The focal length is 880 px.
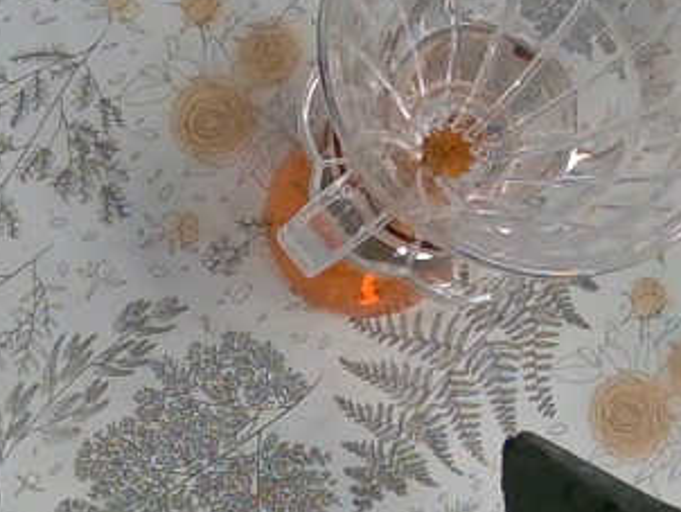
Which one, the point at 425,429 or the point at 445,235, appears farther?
the point at 425,429

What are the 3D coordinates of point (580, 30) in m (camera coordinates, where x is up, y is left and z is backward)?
(0.060, -0.064, -0.251)

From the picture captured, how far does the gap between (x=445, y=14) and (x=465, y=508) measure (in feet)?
0.769

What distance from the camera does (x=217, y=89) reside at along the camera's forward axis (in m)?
0.410

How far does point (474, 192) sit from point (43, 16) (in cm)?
23.1

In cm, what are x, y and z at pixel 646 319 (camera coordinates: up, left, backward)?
(-3.1, -14.4, -43.0)

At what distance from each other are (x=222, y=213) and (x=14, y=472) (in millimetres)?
148

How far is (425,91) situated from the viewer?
0.272m

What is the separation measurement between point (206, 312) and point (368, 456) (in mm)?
98

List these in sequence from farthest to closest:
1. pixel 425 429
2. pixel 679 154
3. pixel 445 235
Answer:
1. pixel 425 429
2. pixel 679 154
3. pixel 445 235

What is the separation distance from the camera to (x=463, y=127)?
0.287m

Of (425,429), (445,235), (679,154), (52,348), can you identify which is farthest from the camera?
(425,429)

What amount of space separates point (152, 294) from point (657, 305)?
238mm

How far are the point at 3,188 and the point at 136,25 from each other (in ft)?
0.317

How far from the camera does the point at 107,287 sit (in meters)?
0.386

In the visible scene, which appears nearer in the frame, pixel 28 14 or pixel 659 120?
pixel 659 120

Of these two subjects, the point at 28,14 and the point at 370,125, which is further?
the point at 28,14

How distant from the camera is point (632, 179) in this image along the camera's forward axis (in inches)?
9.34

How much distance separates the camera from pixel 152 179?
0.398m

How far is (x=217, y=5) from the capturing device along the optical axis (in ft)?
1.368

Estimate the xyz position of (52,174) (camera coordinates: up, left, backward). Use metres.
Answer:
(0.036, 0.129, -0.390)

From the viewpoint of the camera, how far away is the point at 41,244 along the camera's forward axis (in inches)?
15.10

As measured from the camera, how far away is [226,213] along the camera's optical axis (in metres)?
0.401
